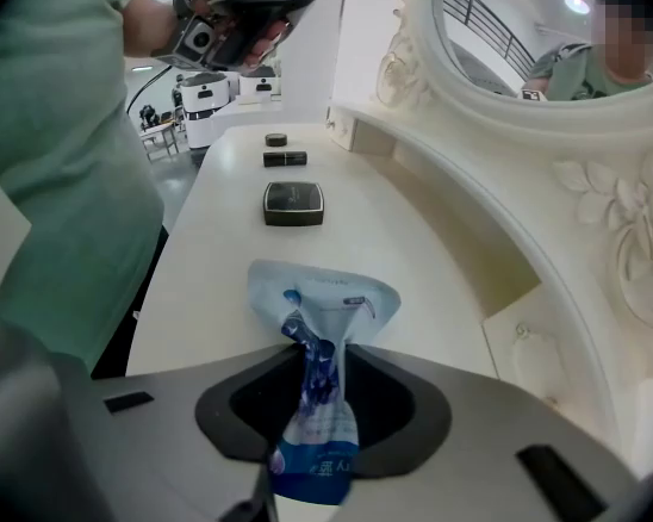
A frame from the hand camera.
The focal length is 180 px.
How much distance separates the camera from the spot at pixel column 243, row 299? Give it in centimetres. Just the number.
13.1
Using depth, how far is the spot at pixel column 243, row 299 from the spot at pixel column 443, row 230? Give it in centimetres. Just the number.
25.5
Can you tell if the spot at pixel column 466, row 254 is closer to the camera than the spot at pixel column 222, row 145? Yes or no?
yes
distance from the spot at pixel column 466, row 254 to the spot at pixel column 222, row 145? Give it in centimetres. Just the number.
52.1
